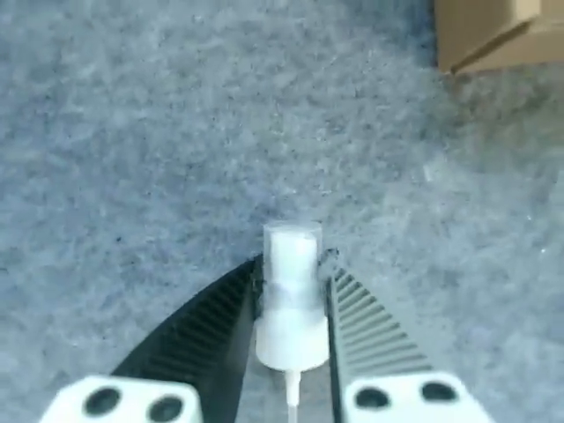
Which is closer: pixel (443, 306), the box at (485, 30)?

The box at (485, 30).

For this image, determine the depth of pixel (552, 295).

13 centimeters.

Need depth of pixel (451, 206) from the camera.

13 centimeters.

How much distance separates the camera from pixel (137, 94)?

12 centimeters.

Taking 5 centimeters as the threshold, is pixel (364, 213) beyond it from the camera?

Yes.

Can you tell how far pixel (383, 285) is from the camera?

13 centimeters.

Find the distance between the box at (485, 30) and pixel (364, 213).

6 centimeters.

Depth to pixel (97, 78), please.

12 centimeters.

